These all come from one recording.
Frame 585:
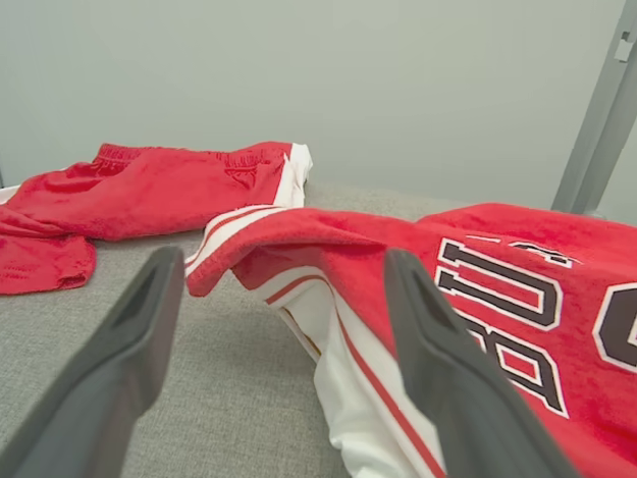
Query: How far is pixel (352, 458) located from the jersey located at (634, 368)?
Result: 14.0 centimeters.
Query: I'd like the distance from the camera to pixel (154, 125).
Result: 78.4 centimeters.
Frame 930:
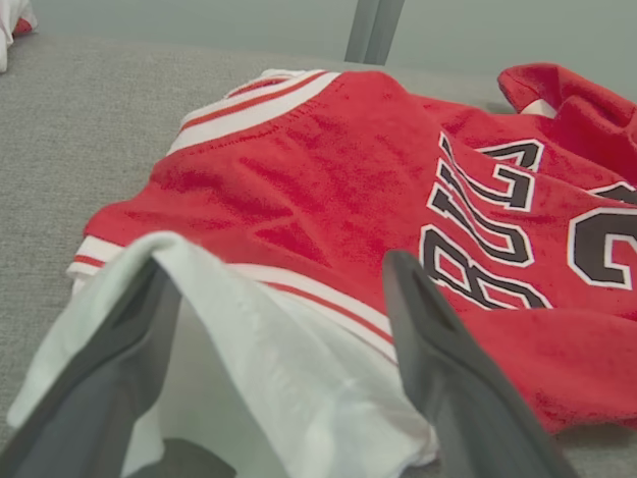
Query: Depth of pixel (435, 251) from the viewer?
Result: 21.8 centimeters.
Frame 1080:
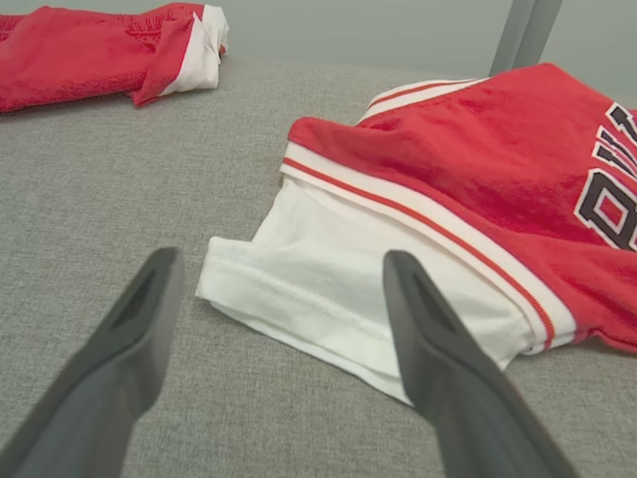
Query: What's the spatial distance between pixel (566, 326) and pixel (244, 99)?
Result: 25.0 centimeters.
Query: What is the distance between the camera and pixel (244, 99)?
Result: 35.0 centimeters.
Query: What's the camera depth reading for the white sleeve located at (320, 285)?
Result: 19.8 centimeters.
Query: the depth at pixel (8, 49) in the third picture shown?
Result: 29.9 centimeters.
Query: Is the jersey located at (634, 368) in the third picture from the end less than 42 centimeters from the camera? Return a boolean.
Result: True
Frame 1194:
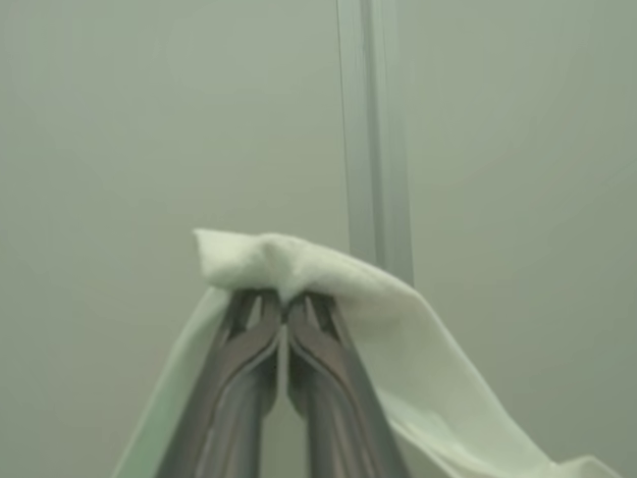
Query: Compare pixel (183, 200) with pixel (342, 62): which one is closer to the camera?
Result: Pixel (183, 200).
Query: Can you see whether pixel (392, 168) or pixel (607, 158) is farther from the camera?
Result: Pixel (607, 158).
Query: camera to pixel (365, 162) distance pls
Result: 50.2 centimeters.
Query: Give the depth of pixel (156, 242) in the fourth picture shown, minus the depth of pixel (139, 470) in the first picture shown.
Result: 20.9 centimeters.
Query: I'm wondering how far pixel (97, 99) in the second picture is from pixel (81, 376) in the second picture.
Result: 26.0 centimeters.
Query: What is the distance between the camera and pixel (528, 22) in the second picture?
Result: 77.9 centimeters.
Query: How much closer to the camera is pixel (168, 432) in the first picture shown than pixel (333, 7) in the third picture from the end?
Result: 47.1 centimeters.
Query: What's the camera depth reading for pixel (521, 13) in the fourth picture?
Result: 59.7 centimeters.
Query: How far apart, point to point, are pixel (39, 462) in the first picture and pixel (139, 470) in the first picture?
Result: 17.5 centimeters.
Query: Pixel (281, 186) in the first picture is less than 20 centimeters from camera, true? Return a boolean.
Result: False
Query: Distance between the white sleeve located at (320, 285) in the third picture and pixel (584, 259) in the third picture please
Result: 11.1 centimeters.
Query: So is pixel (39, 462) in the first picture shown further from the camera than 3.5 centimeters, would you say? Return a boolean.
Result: True
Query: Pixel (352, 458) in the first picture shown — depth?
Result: 19.5 centimeters.
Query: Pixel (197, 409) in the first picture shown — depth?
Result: 23.8 centimeters.
